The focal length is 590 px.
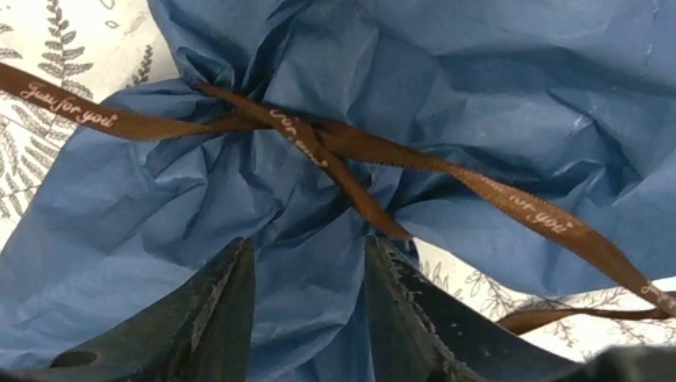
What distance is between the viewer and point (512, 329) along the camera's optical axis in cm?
23.0

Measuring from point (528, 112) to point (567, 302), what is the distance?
0.108 meters

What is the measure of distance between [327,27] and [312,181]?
0.132ft

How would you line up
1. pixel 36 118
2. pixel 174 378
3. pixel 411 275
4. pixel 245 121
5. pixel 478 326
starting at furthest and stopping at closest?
pixel 36 118 > pixel 245 121 > pixel 411 275 > pixel 478 326 > pixel 174 378

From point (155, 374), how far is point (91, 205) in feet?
0.354

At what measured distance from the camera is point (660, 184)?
0.164 m

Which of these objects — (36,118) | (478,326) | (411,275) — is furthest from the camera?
(36,118)

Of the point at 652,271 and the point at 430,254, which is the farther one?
the point at 430,254

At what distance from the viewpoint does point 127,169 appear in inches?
6.28

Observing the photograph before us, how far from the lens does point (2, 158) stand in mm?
201

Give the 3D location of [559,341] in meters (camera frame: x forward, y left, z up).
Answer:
(0.235, -0.087, -0.059)

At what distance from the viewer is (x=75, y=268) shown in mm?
151

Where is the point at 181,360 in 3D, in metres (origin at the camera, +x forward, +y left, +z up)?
(0.075, 0.020, -0.022)

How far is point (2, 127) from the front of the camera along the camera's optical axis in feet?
0.656

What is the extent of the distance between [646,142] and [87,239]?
14.9cm

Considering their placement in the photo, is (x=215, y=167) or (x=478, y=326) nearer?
(x=478, y=326)

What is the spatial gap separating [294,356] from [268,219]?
0.123ft

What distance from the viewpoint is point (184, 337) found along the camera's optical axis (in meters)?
0.083

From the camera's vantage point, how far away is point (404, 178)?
168mm

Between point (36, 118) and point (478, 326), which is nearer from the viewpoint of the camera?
point (478, 326)

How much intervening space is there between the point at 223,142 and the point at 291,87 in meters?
0.025

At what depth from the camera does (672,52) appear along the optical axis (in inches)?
5.04

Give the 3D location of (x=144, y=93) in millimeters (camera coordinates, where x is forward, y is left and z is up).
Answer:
(162, 54, 27)
